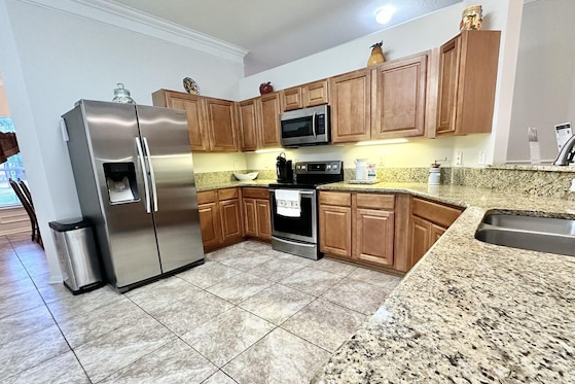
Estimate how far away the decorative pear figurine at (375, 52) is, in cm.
284.4
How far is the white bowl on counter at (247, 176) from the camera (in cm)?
414.1
